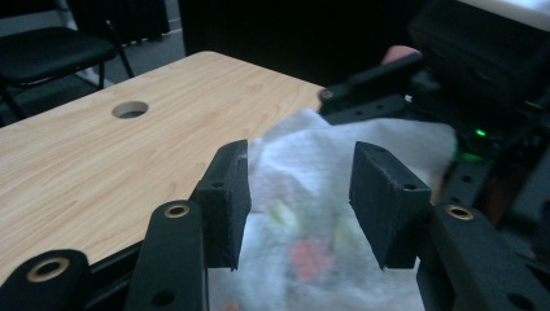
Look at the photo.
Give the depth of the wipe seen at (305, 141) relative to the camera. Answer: About 120 millimetres
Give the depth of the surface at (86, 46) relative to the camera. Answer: About 1003 millimetres
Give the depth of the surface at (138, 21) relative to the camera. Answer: About 1989 millimetres
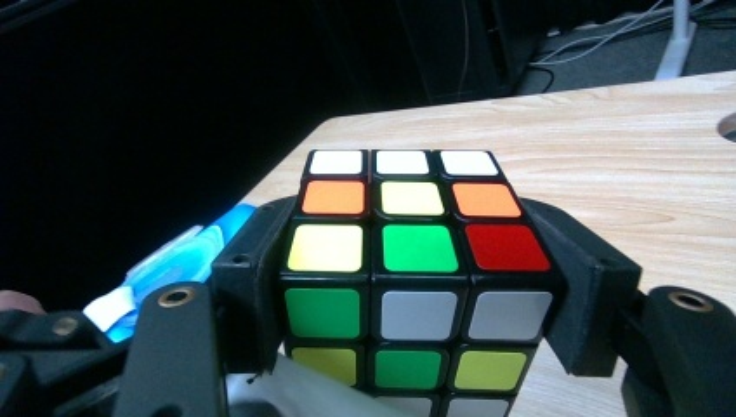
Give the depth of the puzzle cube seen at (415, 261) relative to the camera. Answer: About 76 millimetres
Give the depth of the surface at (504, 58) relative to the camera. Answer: About 1571 millimetres
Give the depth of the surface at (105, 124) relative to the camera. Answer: About 832 millimetres
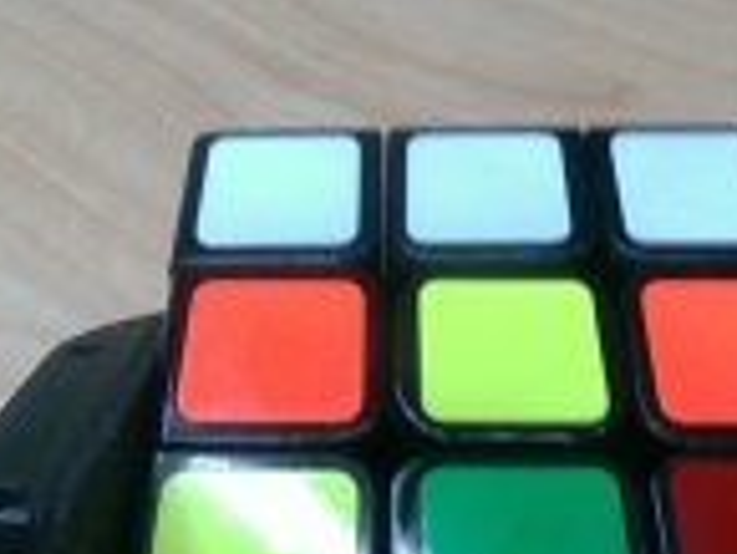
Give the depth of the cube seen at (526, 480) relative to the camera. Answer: About 76 millimetres
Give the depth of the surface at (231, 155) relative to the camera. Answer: About 97 millimetres
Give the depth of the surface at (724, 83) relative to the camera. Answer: About 202 millimetres
